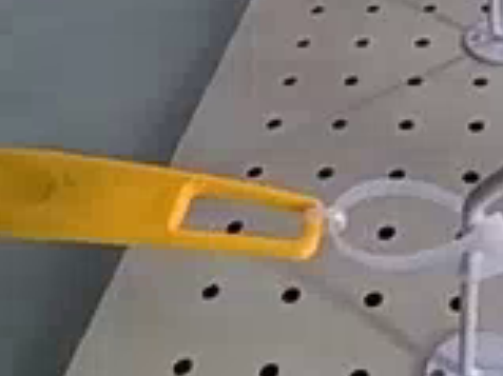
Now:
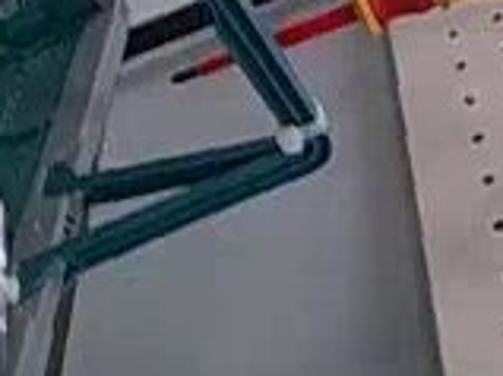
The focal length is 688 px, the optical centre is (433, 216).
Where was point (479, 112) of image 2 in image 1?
[305, 57]
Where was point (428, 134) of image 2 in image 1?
[243, 61]
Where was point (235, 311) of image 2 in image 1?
out of view
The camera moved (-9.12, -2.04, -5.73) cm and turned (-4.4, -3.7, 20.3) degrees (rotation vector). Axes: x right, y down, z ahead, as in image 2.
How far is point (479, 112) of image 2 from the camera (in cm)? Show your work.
Same point in image 1: (305, 57)
Lens distortion: small
Corrected for the turn = (305, 57) rotated by (4.4, 3.7, -20.3) degrees = (291, 51)
Shift in x = 291 - 479 = -188 px
Pixels from centre = 291 - 433 = -142 px
Depth = (focal length * move right - pixels from centre * move ahead) / shift = (688 * (-9.12) - (-142) * (-5.73)) / (-188) = (-6274.56 - 813.66) / (-188) = -7088.22 / (-188) = 37.7 cm
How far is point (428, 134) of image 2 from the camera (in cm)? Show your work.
Same point in image 1: (243, 61)
Lens distortion: small
Corrected for the turn = (243, 61) rotated by (4.4, 3.7, -20.3) degrees = (236, 77)
Shift in x = 236 - 428 = -192 px
Pixels from centre = 236 - 433 = -197 px
Depth = (focal length * move right - pixels from centre * move ahead) / shift = (688 * (-9.12) - (-197) * (-5.73)) / (-192) = (-6274.56 - 1128.81) / (-192) = -7403.37 / (-192) = 38.6 cm
